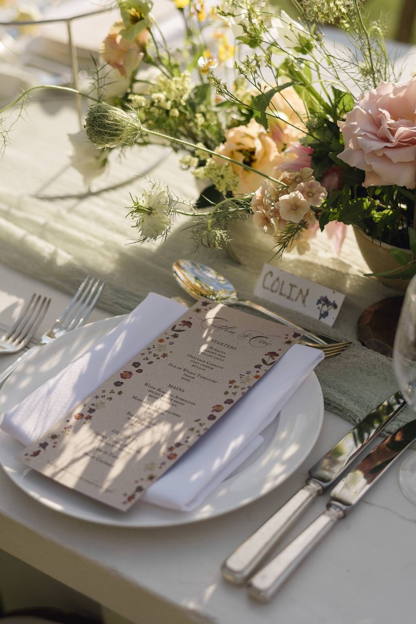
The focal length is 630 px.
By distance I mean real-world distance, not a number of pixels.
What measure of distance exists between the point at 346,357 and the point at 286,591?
32 cm

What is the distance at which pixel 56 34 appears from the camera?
1.41 m

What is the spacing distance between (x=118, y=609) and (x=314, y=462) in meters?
0.22

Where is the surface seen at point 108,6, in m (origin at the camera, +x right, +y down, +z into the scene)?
(-0.16, -0.48, 1.00)

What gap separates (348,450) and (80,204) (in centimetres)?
70

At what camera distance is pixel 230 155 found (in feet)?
2.88

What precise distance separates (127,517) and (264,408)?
0.17m

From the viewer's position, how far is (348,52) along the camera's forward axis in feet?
3.40

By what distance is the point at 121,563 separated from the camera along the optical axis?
0.52m

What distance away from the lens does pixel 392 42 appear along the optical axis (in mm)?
1349

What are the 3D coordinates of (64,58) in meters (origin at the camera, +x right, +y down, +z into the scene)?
(-0.33, -0.57, 1.43)

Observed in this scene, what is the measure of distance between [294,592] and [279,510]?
64 mm

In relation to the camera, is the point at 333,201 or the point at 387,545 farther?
the point at 333,201

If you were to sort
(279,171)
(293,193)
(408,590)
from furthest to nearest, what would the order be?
(279,171) → (293,193) → (408,590)

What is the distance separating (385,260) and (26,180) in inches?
27.8

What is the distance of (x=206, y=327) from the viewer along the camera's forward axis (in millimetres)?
713

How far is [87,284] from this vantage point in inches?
34.5

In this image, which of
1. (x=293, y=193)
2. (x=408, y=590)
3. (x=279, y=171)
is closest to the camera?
(x=408, y=590)

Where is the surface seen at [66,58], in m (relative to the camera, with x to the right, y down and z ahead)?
(-0.32, -0.57, 1.42)

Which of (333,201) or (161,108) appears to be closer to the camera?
(333,201)

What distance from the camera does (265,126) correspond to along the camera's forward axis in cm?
80

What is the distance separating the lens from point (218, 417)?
598 millimetres

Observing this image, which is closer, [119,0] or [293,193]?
[293,193]
